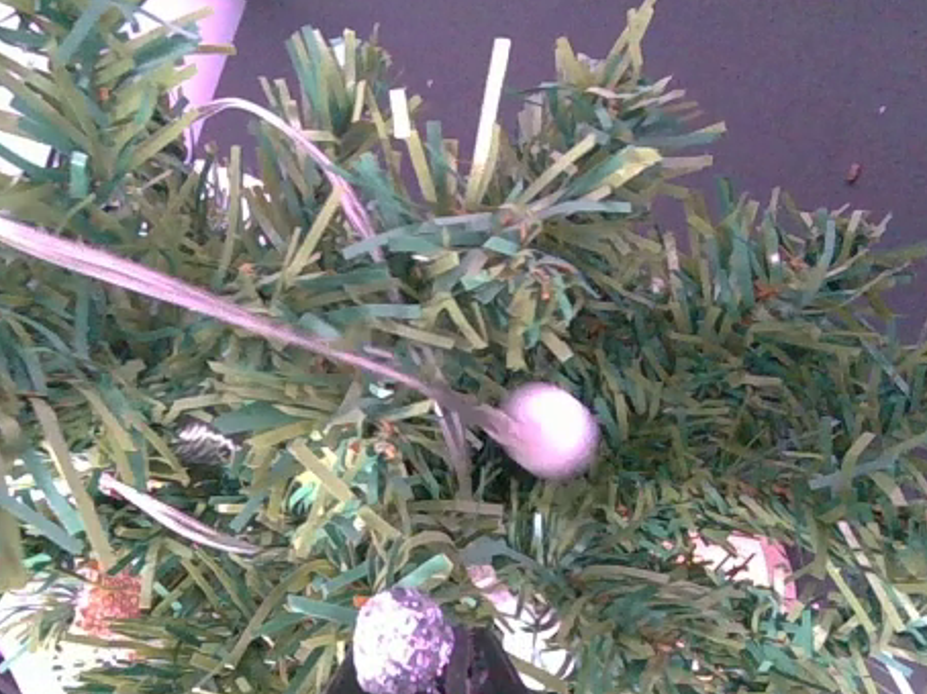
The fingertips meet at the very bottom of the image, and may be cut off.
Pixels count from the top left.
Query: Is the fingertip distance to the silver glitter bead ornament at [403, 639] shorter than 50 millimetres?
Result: yes
